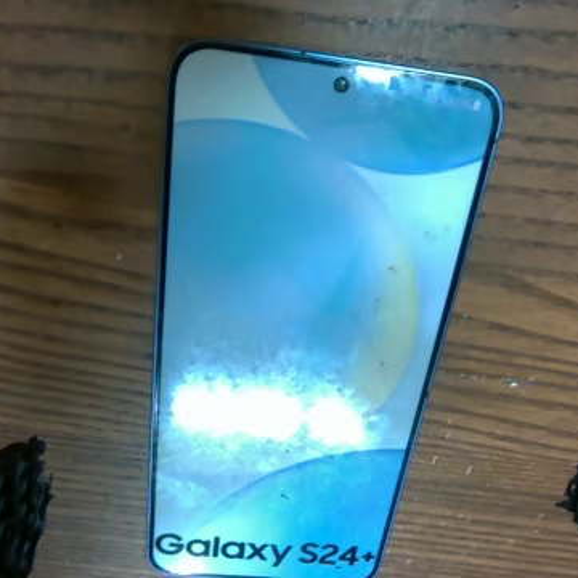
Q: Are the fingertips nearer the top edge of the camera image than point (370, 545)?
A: yes
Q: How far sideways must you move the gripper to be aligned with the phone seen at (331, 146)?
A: right 0.9 cm
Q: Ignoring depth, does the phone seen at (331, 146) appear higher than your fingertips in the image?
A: yes
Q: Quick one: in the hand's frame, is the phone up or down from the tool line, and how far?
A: up 4.9 cm
